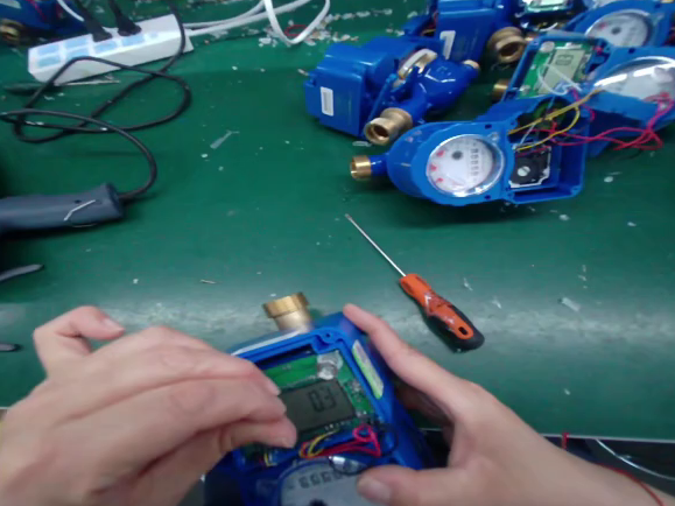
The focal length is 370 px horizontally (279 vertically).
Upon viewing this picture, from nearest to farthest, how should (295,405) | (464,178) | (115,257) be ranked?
(295,405)
(464,178)
(115,257)

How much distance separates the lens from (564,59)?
1.037ft

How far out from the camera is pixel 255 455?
6.99 inches

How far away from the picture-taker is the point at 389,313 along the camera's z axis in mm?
320

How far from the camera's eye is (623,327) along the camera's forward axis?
309 millimetres

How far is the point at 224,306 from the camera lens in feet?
1.08

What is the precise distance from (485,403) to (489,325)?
13.4 centimetres

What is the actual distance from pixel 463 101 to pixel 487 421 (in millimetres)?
437

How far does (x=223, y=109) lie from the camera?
44.7cm

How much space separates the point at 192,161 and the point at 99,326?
0.33 metres

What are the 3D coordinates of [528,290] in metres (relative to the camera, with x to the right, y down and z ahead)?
(0.155, 0.039, 0.322)

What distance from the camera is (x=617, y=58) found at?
309 millimetres

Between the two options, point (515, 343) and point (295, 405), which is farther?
point (515, 343)

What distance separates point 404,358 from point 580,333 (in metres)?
0.18

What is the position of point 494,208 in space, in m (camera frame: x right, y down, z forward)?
(0.149, -0.059, 0.361)

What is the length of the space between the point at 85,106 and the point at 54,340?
49.8 centimetres

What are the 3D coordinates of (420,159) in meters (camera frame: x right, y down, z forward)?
(0.062, -0.095, 0.276)

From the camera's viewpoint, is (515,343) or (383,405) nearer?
(383,405)

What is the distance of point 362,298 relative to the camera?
32.5cm

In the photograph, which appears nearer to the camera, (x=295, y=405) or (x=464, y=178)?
(x=295, y=405)

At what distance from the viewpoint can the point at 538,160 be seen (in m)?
0.32

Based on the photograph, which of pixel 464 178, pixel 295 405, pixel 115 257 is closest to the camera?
pixel 295 405

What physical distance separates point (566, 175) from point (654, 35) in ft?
0.75
